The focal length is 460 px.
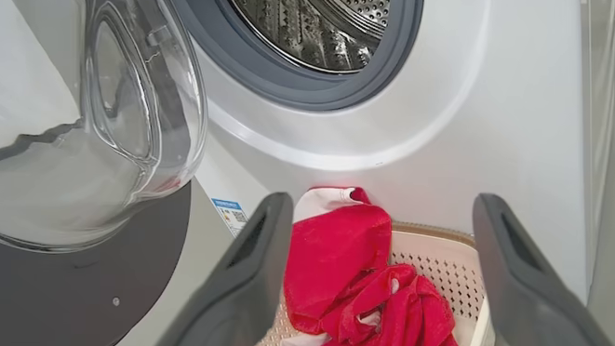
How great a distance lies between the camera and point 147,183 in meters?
0.41

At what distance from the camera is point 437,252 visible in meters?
0.55

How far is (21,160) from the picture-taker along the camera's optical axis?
12.94 inches

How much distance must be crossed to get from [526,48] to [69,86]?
0.36 metres

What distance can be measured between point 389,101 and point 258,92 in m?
0.18

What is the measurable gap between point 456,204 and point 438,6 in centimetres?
22.5

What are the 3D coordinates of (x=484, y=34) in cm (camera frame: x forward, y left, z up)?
(37.1, -15.3, 12.0)

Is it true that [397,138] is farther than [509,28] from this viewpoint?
Yes

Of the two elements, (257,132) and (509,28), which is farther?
(257,132)

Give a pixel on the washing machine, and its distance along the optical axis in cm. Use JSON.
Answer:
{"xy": [516, 31], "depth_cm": 34.8}

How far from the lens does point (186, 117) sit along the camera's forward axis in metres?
0.44

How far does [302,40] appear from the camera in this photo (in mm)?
589

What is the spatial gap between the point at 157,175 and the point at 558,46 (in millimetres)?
354

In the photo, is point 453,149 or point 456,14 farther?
point 453,149

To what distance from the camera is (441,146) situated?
1.525 ft

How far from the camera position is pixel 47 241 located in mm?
359

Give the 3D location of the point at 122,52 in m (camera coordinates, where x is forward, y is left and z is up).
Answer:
(0.396, 0.155, 0.102)

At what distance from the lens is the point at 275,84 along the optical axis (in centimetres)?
57.7
